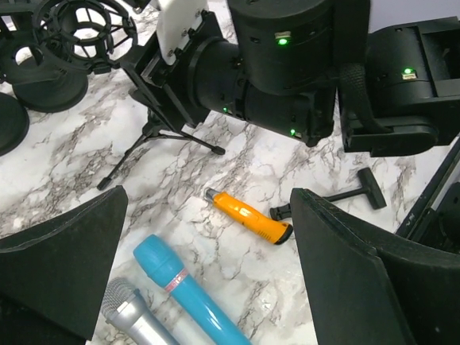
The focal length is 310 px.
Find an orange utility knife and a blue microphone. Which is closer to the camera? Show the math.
Orange utility knife: pixel (275, 231), depth ≈ 45.3 cm
Blue microphone: pixel (159, 261), depth ≈ 38.6 cm
Depths: 38.6 < 45.3
Closer: blue microphone
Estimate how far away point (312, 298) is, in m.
0.119
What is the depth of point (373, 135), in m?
0.193
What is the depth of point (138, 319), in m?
0.358
